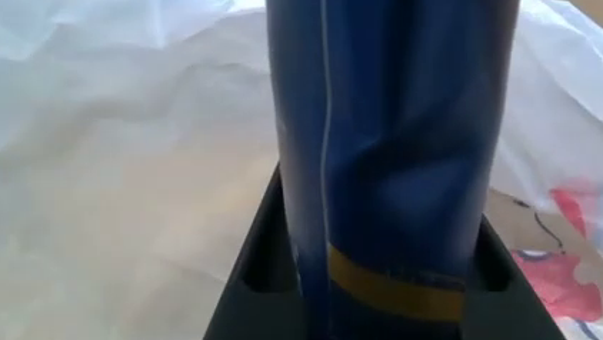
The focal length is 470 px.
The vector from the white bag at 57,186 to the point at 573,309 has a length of 19 centimetres.
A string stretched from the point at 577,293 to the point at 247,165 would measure 15 centimetres.
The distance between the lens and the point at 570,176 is 18 centimetres.
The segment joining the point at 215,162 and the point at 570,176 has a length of 15 centimetres.
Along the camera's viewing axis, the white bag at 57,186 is 16 centimetres out.
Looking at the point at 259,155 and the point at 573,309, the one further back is the point at 259,155.
